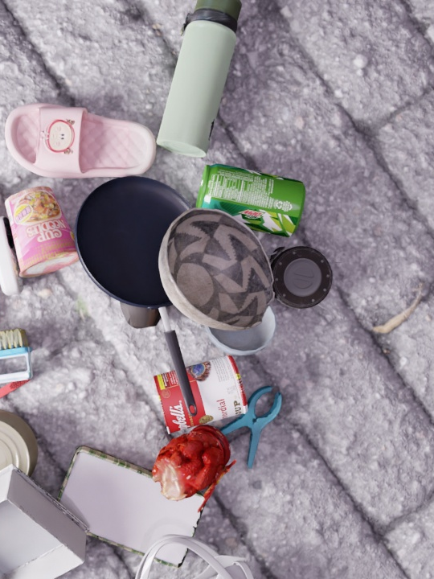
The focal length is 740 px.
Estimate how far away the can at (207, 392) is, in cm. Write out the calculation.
Edges: (161, 405), (242, 383)
Real size ≈ 12.0 cm
Size in pixels = √((242 - 161)² + (405 - 383)²) = 84 px
Depth = focal length · real size / size in pixels = 740 · 12.0 / 84 = 105.7 cm
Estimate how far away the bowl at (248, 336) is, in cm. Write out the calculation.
Edges: (211, 342), (275, 319)
Real size ≈ 9.9 cm
Size in pixels = √((275 - 211)² + (342 - 319)²) = 68 px
Depth = focal length · real size / size in pixels = 740 · 9.9 / 68 = 107.7 cm
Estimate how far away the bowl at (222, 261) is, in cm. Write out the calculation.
Edges: (215, 209), (215, 328)
Real size ≈ 16.3 cm
Size in pixels = 328 - 209 = 119 px
Depth = focal length · real size / size in pixels = 740 · 16.3 / 119 = 101.4 cm
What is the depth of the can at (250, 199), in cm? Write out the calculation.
Edges: (199, 188), (303, 211)
Real size ≈ 15.3 cm
Size in pixels = √((303 - 199)² + (211 - 188)²) = 107 px
Depth = focal length · real size / size in pixels = 740 · 15.3 / 107 = 105.8 cm
